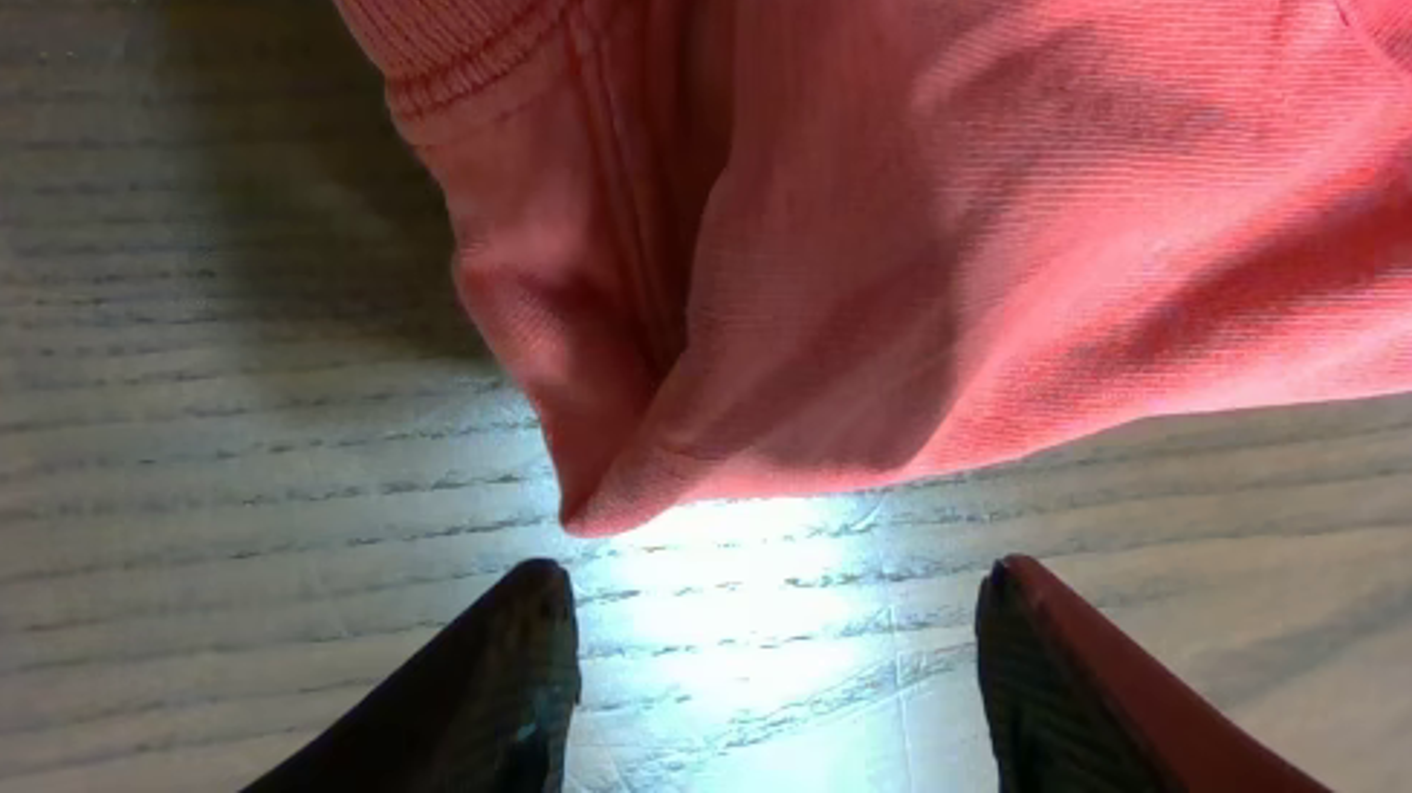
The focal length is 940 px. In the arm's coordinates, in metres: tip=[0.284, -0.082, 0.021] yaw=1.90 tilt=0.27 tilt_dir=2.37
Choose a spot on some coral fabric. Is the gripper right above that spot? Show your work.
Coral fabric: at (1008, 99)
Where the gripper would land: (714, 445)
Gap right in the picture ~ 0.024 m
Gap up in the picture ~ 0.050 m
Picture right, in the arm's axes = (cos(yaw), sin(yaw)) = (cos(1.90), sin(1.90)) = (-0.323, 0.946)
Picture up, in the arm's axes = (-sin(yaw), cos(yaw)) = (-0.946, -0.323)
Move = gap right * picture right + gap up * picture up = 0.024 * (-0.323, 0.946) + 0.050 * (-0.946, -0.323) = (-0.055, 0.007) m
Target = tip + move = (0.284, -0.082) + (-0.055, 0.007) = (0.229, -0.075) m
Length of the move = sqrt((-0.055)**2 + 0.007**2) = 0.055 m
Lined up (within 0.02 m)? 0.055 >= 0.02, so no
